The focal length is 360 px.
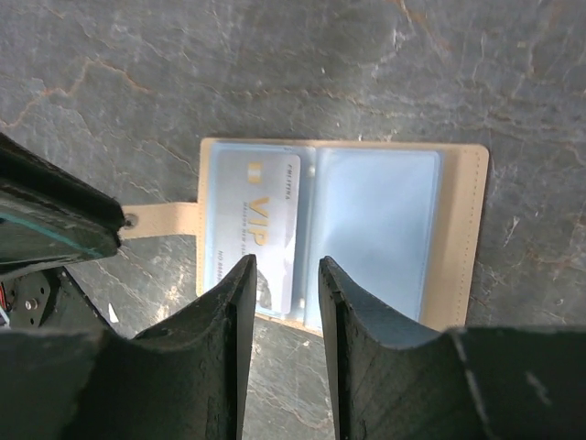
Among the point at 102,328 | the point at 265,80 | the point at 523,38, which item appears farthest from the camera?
the point at 102,328

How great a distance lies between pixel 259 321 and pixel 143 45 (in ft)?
0.667

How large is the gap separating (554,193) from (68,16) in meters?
0.355

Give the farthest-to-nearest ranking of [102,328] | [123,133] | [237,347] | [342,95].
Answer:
[102,328] → [123,133] → [342,95] → [237,347]

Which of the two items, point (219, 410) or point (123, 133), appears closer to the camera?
point (219, 410)

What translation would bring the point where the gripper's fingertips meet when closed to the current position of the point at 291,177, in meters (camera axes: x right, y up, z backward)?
(0.002, 0.041, -0.039)

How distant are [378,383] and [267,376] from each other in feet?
0.602

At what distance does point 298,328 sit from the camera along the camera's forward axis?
0.200 metres

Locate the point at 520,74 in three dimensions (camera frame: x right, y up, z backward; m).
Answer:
(0.092, 0.059, -0.143)

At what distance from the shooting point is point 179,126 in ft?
0.779

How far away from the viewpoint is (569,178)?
0.455ft

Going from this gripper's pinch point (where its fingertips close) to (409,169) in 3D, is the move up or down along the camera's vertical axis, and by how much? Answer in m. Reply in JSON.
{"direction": "up", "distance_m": 0.042}

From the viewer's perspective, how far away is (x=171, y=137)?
0.792ft

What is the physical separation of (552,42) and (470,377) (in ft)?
0.521

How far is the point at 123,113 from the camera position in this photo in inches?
10.38

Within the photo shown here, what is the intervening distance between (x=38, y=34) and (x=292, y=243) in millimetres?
305

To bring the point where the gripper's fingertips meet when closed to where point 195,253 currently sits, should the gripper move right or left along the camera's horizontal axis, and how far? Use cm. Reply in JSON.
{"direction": "left", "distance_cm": 6.2}

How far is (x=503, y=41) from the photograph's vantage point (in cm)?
14.5

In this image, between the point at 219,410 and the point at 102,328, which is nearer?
the point at 219,410

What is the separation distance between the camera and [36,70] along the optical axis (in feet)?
1.039

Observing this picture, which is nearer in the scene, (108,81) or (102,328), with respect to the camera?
(108,81)

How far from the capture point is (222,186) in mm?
211

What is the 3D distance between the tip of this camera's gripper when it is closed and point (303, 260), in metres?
0.041

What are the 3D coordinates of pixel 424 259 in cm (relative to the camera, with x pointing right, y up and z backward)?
(6.1, -1.8, -16.3)

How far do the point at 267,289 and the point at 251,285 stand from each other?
0.254 ft

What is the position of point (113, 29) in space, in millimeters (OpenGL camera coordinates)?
(-131, 141, -261)

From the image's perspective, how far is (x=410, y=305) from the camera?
0.544 feet
